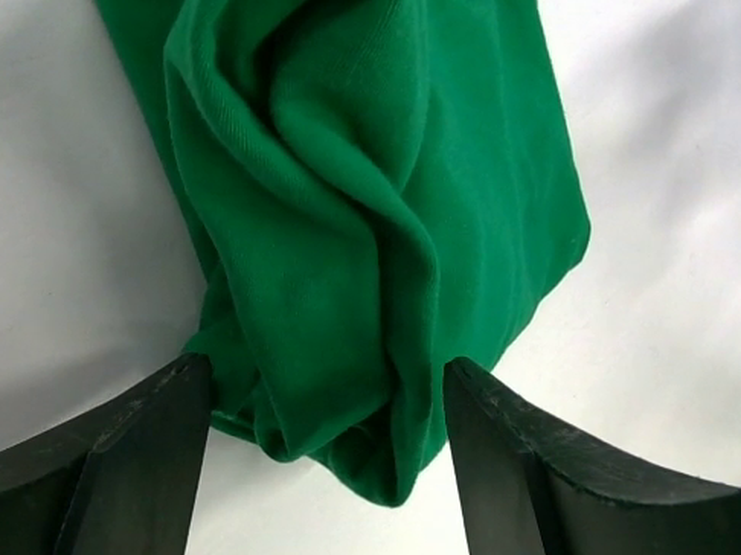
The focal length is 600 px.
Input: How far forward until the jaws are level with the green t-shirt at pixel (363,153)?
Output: roughly 1.9 centimetres
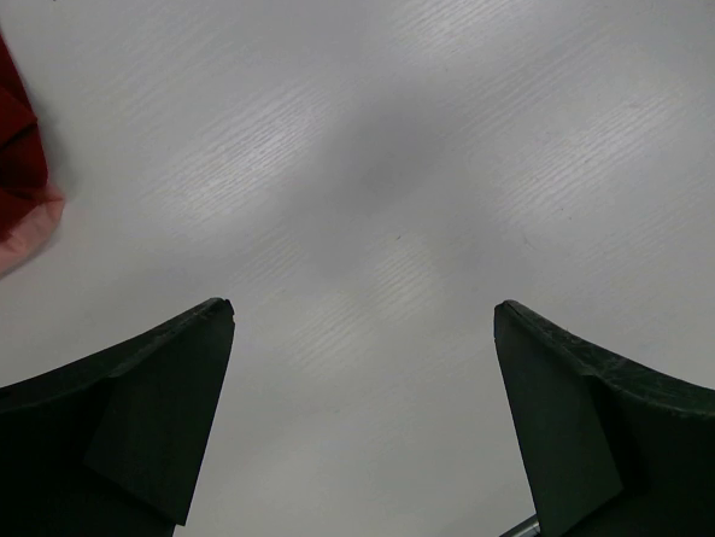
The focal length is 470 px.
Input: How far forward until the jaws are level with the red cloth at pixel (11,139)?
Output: roughly 11.4 centimetres
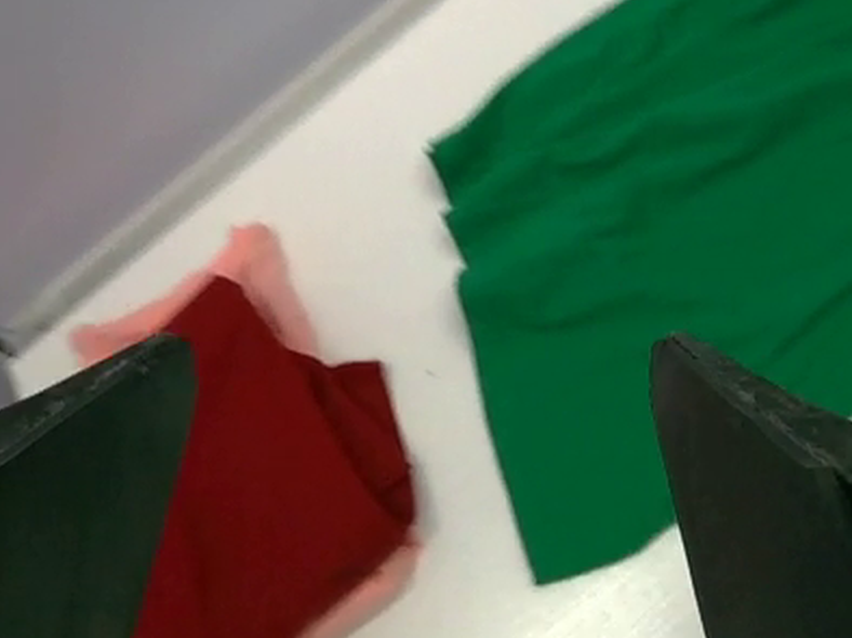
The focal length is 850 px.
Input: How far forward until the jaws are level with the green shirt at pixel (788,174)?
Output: roughly 28.1 centimetres
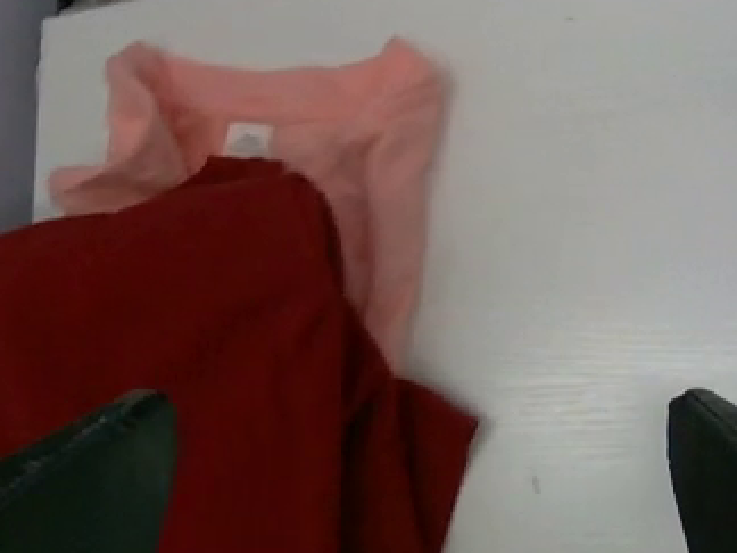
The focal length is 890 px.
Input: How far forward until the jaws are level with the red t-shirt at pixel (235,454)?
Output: roughly 9.1 centimetres
